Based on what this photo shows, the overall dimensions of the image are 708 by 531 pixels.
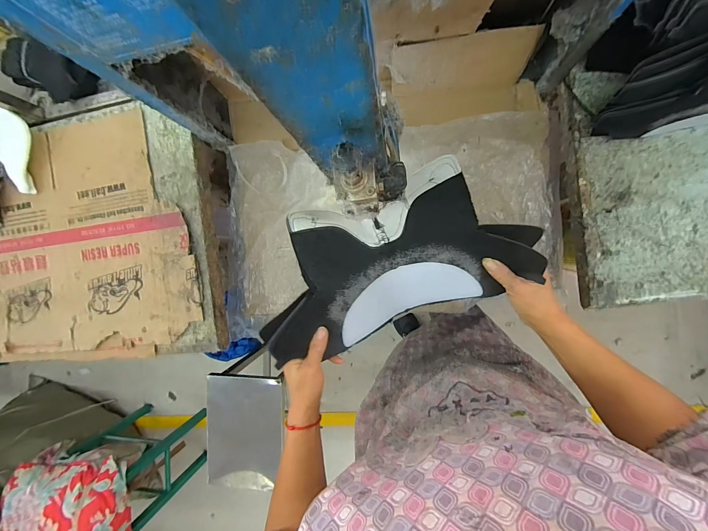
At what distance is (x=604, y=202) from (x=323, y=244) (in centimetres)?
47.6

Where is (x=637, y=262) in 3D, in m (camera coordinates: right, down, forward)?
(0.469, -0.005, 0.494)

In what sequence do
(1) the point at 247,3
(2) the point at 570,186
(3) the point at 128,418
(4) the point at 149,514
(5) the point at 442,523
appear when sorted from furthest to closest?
(3) the point at 128,418 > (4) the point at 149,514 > (2) the point at 570,186 > (5) the point at 442,523 > (1) the point at 247,3

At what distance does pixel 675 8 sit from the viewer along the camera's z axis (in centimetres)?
35.1

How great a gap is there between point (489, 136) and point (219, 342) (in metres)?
0.661

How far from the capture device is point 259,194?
2.138 ft

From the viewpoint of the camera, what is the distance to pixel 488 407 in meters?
0.314

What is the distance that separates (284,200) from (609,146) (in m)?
0.592

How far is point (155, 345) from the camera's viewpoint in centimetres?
61.3

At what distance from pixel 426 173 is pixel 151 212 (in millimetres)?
549

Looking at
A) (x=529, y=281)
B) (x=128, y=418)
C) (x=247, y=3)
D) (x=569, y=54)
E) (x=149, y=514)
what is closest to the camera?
(x=247, y=3)

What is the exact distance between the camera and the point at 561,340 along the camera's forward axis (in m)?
0.358

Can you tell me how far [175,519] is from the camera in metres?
1.391

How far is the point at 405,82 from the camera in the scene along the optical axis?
1.814ft

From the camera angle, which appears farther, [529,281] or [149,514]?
[149,514]

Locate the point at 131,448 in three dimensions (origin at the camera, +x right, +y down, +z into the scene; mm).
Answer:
(-842, 693, 1129)

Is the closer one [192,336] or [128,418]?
[192,336]

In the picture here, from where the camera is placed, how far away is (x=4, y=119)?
2.000 ft

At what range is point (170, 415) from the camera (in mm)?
1449

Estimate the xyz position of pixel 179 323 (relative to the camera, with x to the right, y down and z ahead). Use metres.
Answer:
(-0.353, 0.118, 0.601)

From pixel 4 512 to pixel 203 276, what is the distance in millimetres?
1144

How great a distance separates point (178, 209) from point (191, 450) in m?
1.238

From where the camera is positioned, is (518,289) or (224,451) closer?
(518,289)
